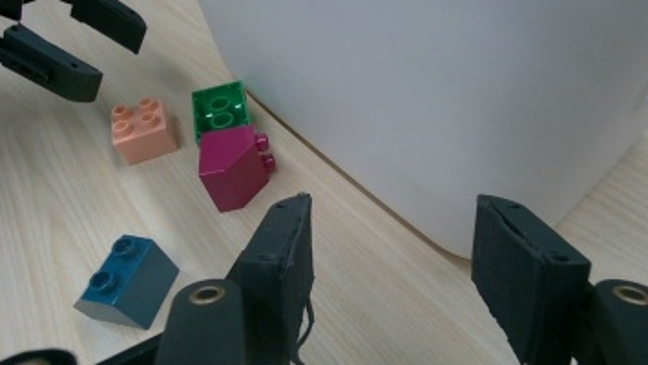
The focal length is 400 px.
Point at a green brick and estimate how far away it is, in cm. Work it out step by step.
Location: (221, 112)
Endpoints: (194, 117), (245, 105)
Size in the image = √((245 - 194)² + (117 - 105)²) = 52 px
True size ≈ 3.1 cm
Distance from the camera = focal length × true size / size in the image = 400 × 3.1 / 52 = 23.8 cm
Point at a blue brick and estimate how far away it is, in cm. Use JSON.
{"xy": [125, 294], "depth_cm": 16.3}
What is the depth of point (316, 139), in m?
0.22
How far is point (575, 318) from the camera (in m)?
0.07
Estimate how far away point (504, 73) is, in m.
0.10
